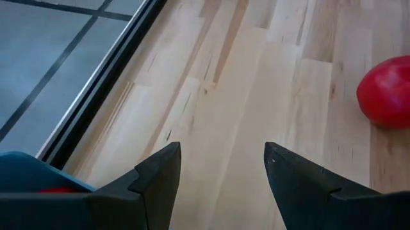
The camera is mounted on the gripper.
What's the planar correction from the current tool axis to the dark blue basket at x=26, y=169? 0.171 meters left; 0.052 meters down
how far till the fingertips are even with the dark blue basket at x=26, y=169 0.059 meters
